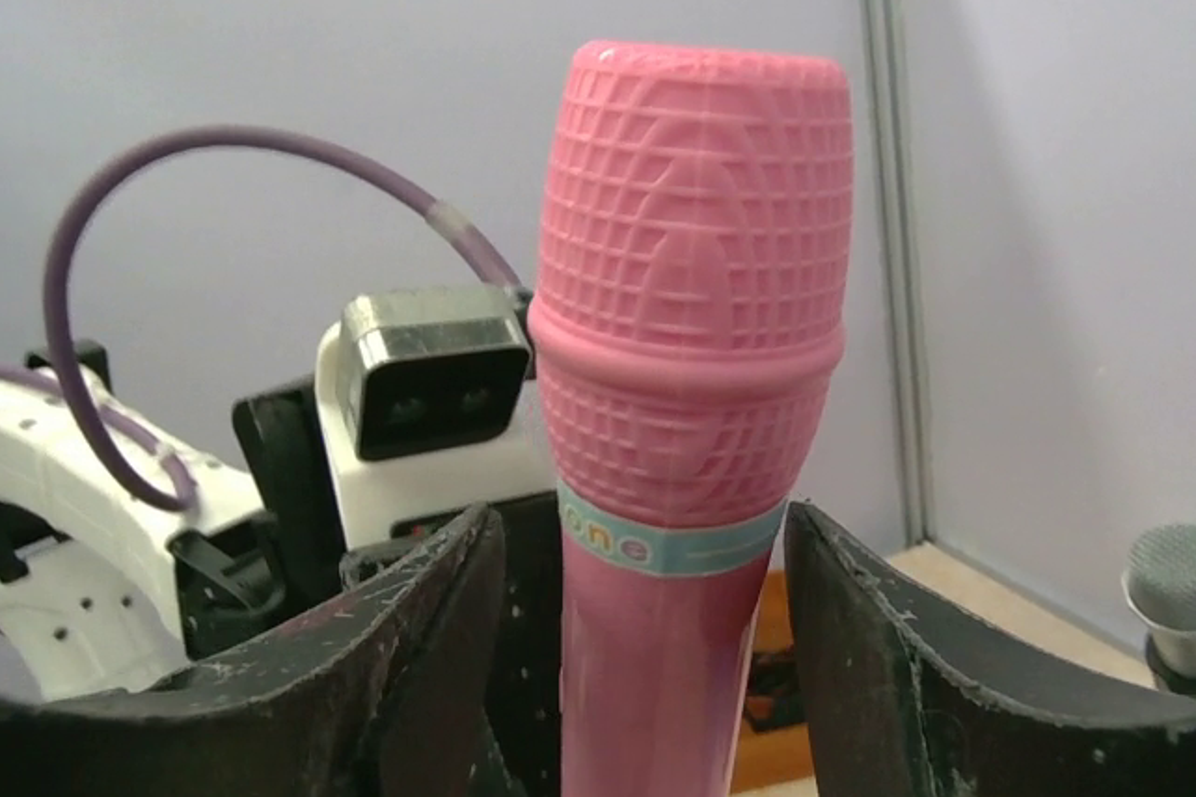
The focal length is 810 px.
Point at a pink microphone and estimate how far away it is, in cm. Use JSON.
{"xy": [697, 218], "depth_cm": 9.4}
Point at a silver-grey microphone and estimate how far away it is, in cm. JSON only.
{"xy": [1185, 587], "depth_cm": 34.7}
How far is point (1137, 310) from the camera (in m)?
0.692
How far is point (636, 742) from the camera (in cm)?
13.3
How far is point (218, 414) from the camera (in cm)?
72.0
